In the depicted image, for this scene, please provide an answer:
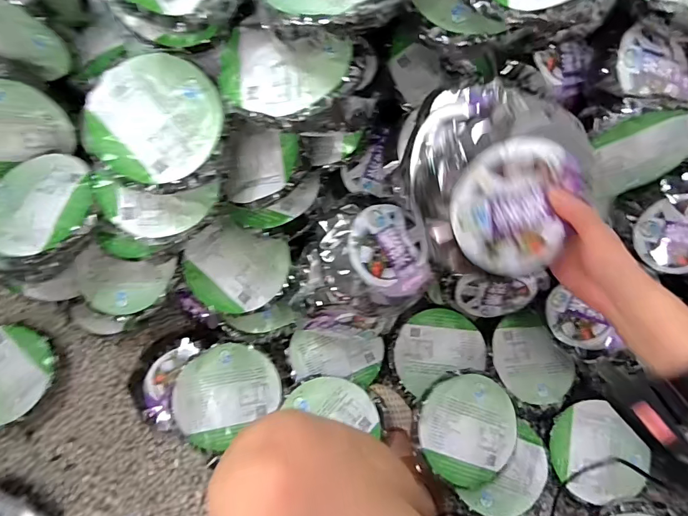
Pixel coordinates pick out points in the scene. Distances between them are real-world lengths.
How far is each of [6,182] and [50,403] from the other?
37.7 cm

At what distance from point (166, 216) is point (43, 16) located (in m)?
0.278

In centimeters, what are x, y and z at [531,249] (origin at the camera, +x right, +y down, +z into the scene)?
(17.0, -0.7, 38.1)

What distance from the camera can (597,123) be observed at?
1.594 ft

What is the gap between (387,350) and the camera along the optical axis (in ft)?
2.350

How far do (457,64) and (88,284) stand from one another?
0.613 m

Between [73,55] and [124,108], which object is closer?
[124,108]

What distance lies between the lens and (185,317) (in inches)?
30.63

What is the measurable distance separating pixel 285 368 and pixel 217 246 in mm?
232

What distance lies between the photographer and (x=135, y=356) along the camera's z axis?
78.1 cm

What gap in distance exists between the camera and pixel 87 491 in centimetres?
72.6

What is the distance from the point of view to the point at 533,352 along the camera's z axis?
691 millimetres

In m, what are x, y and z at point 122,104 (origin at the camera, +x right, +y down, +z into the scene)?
(-0.255, -0.178, 0.508)

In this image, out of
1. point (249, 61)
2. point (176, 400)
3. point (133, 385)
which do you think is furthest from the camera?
point (133, 385)

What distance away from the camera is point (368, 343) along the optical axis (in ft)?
2.368

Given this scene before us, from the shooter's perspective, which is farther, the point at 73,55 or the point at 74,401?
the point at 74,401

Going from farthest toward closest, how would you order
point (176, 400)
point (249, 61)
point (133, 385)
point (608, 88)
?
point (133, 385)
point (176, 400)
point (608, 88)
point (249, 61)

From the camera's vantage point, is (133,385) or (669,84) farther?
(133,385)

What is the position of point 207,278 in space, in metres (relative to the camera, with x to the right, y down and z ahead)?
(-0.203, 0.030, 0.652)

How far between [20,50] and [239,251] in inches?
14.33

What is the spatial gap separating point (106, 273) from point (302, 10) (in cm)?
47.8

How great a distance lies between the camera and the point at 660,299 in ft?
1.150

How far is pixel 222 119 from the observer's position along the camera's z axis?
0.521 metres
